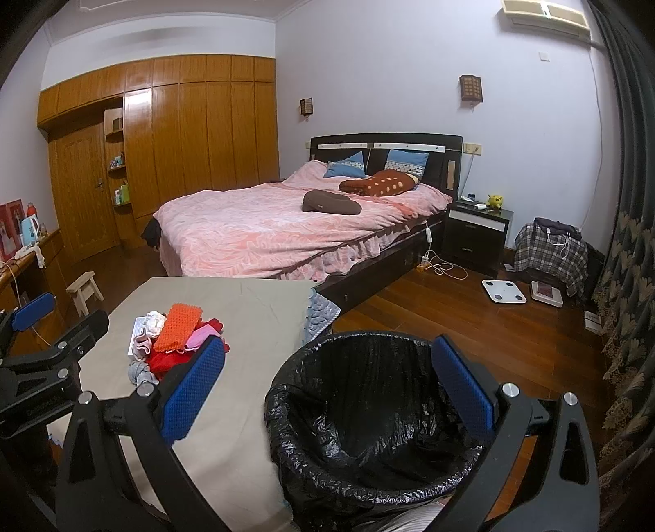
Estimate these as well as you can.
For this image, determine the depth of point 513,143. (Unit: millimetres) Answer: Approximately 1399 mm.
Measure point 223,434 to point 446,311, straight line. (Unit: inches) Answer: 52.0 in
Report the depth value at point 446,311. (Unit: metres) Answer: Estimated at 1.311 m.
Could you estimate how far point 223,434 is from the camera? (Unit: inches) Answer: Approximately 10.9 in.
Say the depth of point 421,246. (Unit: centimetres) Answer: I'd estimate 173.5 cm.
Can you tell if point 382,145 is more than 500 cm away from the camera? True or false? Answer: false
